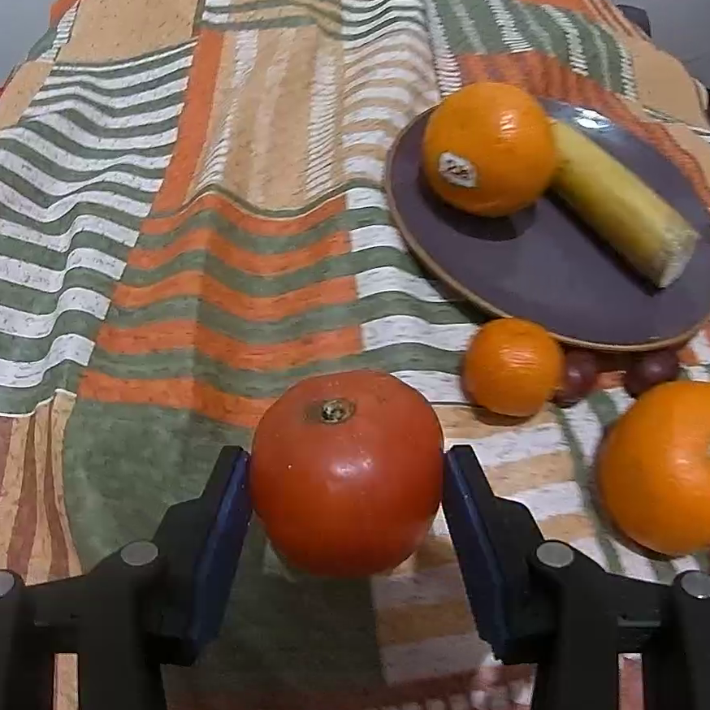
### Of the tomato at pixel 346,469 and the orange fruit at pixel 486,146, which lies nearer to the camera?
The tomato.

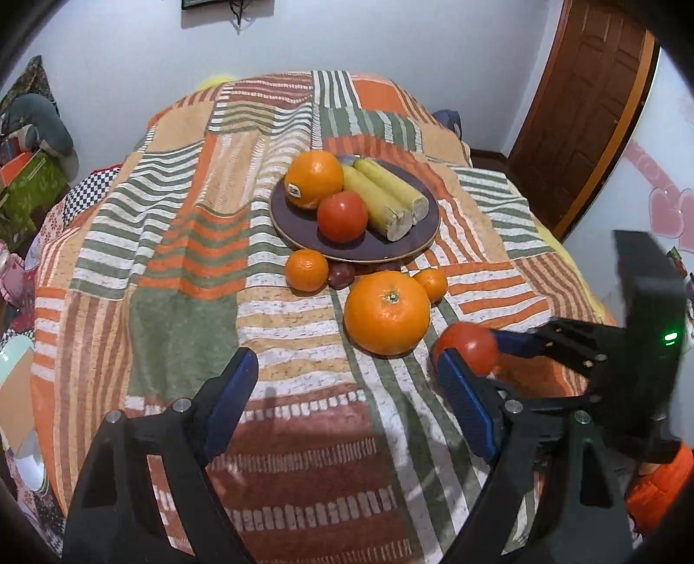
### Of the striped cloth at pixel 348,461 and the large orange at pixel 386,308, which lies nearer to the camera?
The striped cloth.

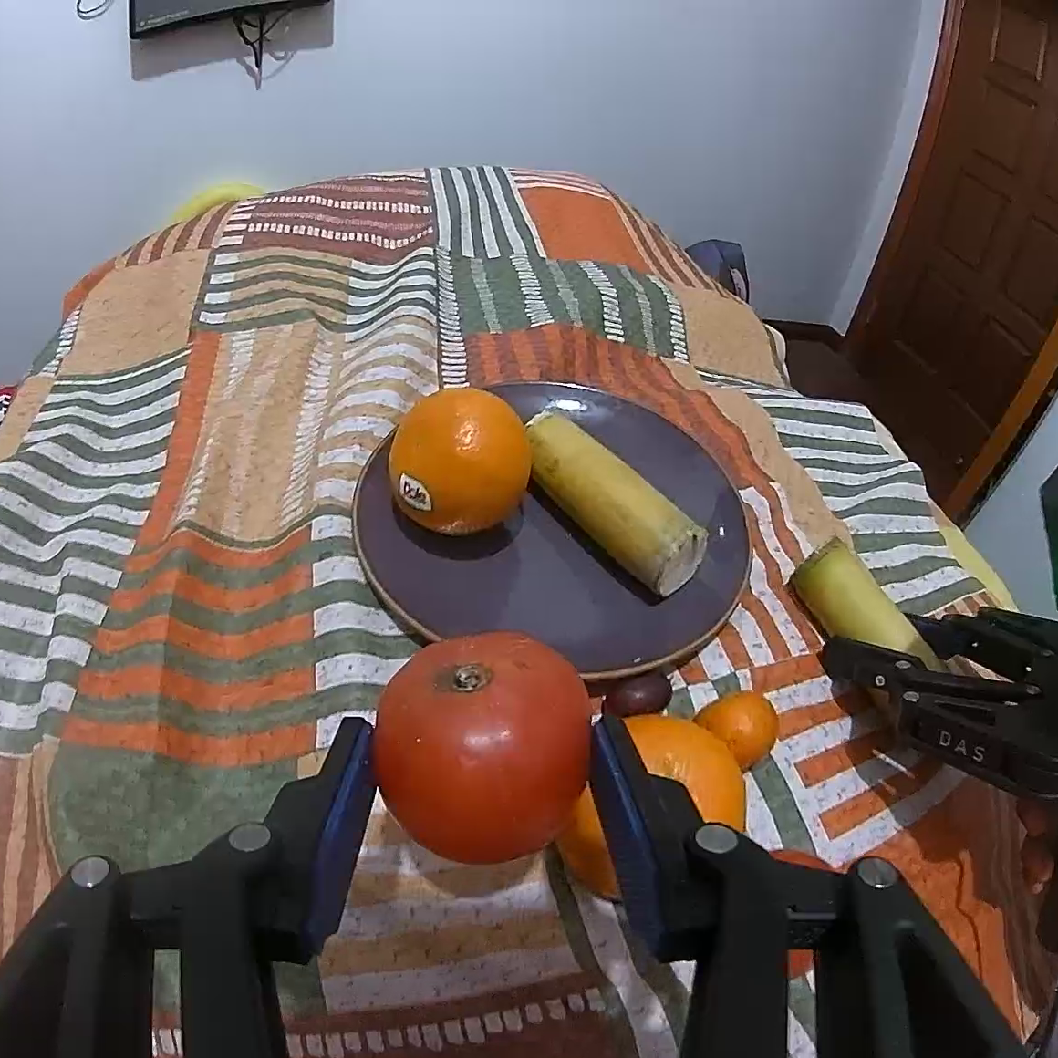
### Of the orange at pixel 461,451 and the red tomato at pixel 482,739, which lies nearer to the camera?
The red tomato.

